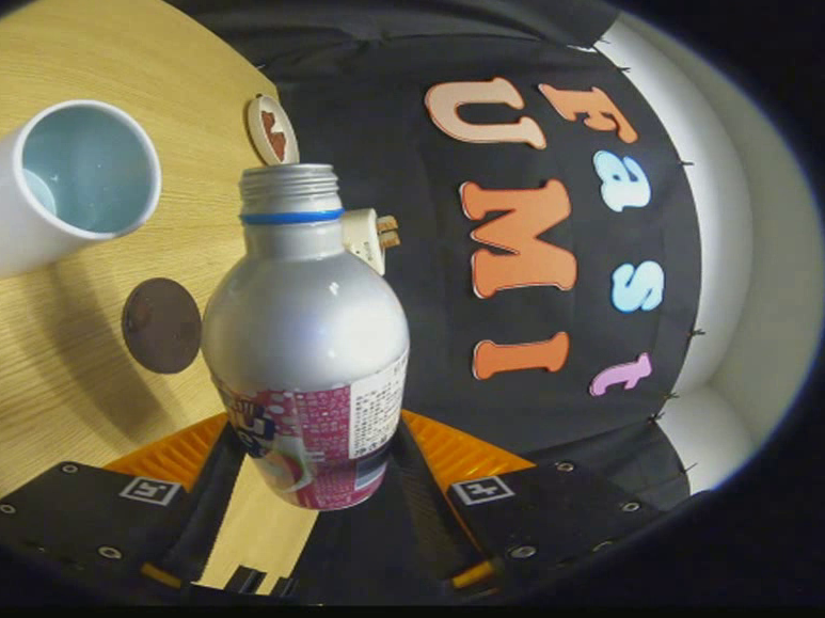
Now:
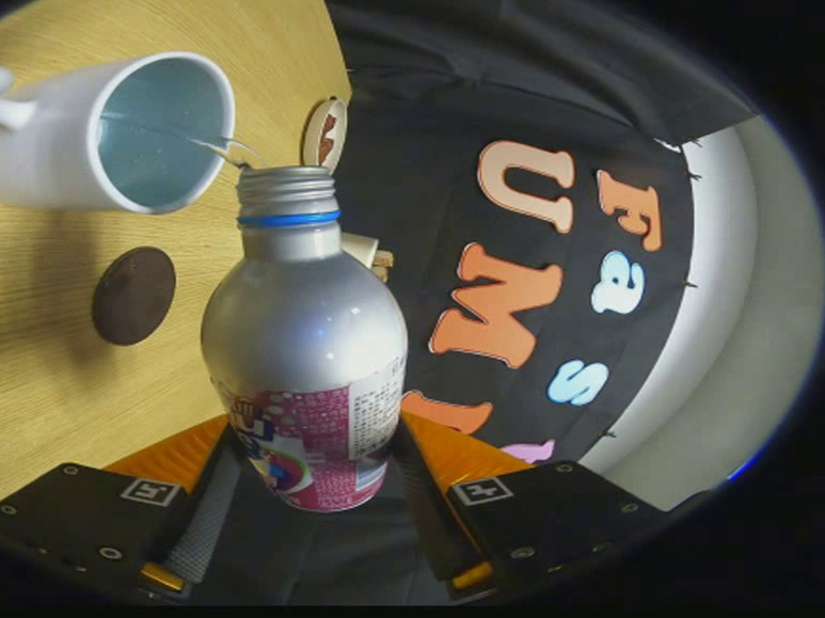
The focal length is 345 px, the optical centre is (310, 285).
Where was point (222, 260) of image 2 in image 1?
[228, 269]
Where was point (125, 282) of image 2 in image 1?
[147, 315]
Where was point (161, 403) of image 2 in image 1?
hidden
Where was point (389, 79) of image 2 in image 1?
[301, 62]
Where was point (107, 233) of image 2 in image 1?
[108, 276]
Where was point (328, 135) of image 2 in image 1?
[273, 129]
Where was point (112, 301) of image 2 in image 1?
[143, 335]
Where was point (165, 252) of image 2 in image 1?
[172, 279]
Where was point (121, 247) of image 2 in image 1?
[127, 285]
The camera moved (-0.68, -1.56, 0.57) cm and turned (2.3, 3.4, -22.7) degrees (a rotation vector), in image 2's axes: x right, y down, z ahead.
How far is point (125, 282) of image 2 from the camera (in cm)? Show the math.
In image 1: (147, 315)
Lens distortion: too large to triangulate
Depth ≈ 26.6 cm
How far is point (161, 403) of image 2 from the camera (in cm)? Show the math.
In image 1: hidden, so can't triangulate
Depth ≈ 37.7 cm
